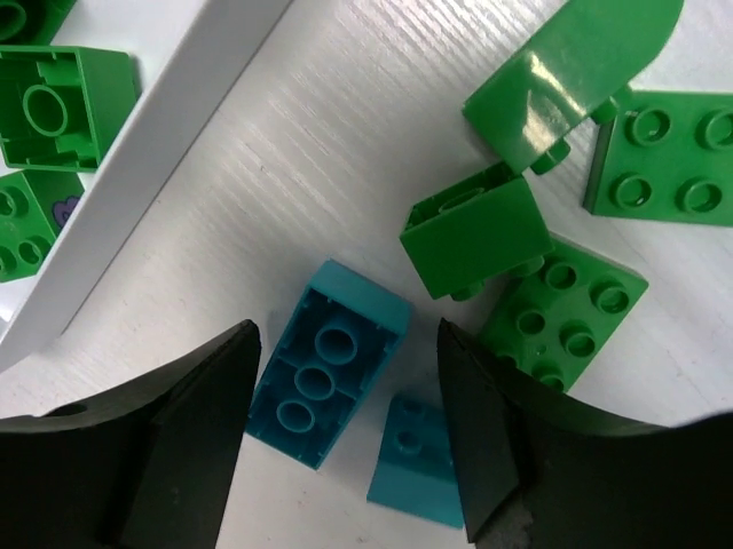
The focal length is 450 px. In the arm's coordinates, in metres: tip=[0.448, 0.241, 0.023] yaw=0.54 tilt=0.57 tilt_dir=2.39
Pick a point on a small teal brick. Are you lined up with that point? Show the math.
Small teal brick: at (347, 326)
Going straight down, the gripper lands at: (347, 331)
Offset right in the picture ≈ 0.003 m
Offset up in the picture ≈ 0.010 m
Picture right, in the arm's axes = (cos(yaw), sin(yaw)) = (cos(0.54), sin(0.54)) = (0.858, 0.514)
Picture up, in the arm's axes = (-sin(yaw), cos(yaw)) = (-0.514, 0.858)
Move = offset right × picture right + offset up × picture up = 0.003 × (0.858, 0.514) + 0.010 × (-0.514, 0.858) = (-0.003, 0.010) m
Target = tip + move = (0.448, 0.241) + (-0.003, 0.010) = (0.445, 0.251) m
Length of the move = √((-0.003)² + 0.010²) = 0.010 m
Lined up (within 0.02 m)? 0.010 < 0.02, so yes
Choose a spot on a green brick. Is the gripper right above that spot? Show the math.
Green brick: at (482, 229)
Going straight down, the gripper lands at: (347, 331)
Offset right in the picture ≈ 0.037 m
Offset up in the picture ≈ 0.043 m
Picture right, in the arm's axes = (cos(yaw), sin(yaw)) = (cos(0.54), sin(0.54)) = (0.858, 0.514)
Picture up, in the arm's axes = (-sin(yaw), cos(yaw)) = (-0.514, 0.858)
Move = offset right × picture right + offset up × picture up = 0.037 × (0.858, 0.514) + 0.043 × (-0.514, 0.858) = (0.010, 0.056) m
Target = tip + move = (0.448, 0.241) + (0.010, 0.056) = (0.458, 0.297) m
Length of the move = √(0.010² + 0.056²) = 0.057 m
Lined up (within 0.02 m)? 0.057 ≥ 0.02, so no
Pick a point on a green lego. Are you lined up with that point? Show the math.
Green lego: at (553, 317)
Going straight down, the gripper lands at: (347, 331)
Offset right in the picture ≈ 0.062 m
Offset up in the picture ≈ 0.013 m
Picture right, in the arm's axes = (cos(yaw), sin(yaw)) = (cos(0.54), sin(0.54)) = (0.858, 0.514)
Picture up, in the arm's axes = (-sin(yaw), cos(yaw)) = (-0.514, 0.858)
Move = offset right × picture right + offset up × picture up = 0.062 × (0.858, 0.514) + 0.013 × (-0.514, 0.858) = (0.047, 0.043) m
Target = tip + move = (0.448, 0.241) + (0.047, 0.043) = (0.495, 0.284) m
Length of the move = √(0.047² + 0.043²) = 0.064 m
Lined up (within 0.02 m)? 0.064 ≥ 0.02, so no
